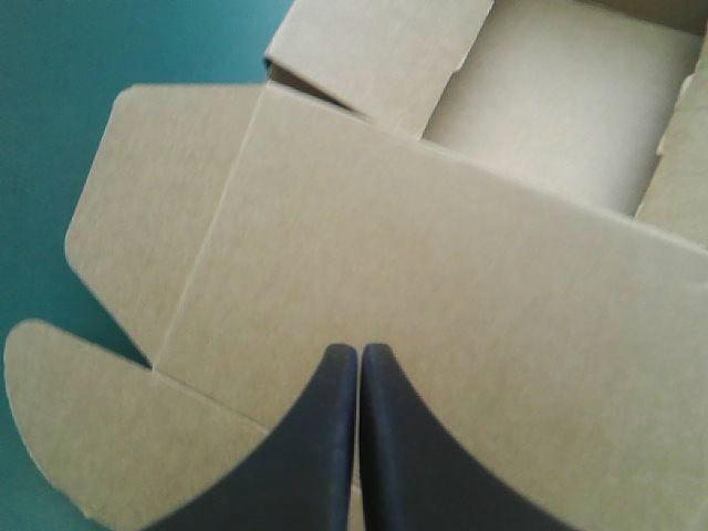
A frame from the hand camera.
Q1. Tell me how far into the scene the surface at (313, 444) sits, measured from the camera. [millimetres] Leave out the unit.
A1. 79

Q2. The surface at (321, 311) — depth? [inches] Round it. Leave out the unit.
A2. 7

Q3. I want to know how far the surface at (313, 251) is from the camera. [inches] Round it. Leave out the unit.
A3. 7

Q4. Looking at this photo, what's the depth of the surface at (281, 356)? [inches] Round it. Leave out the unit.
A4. 7

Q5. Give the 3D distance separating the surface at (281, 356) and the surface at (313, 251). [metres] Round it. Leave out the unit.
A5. 0.04

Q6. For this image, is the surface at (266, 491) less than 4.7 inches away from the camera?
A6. Yes

